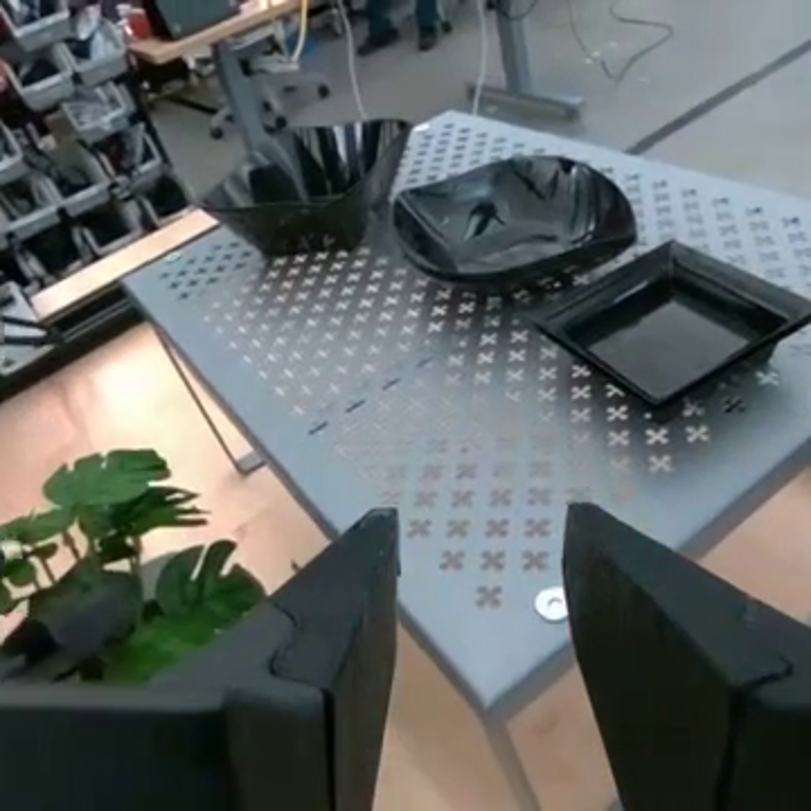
Moving the square glossy black mini plate at (679, 318) horizontally to reach the plant at (113, 498): right or left? -> left
In the camera image, is the square glossy black mini plate at (679, 318) up or down from the plant at (113, 498)? -> up
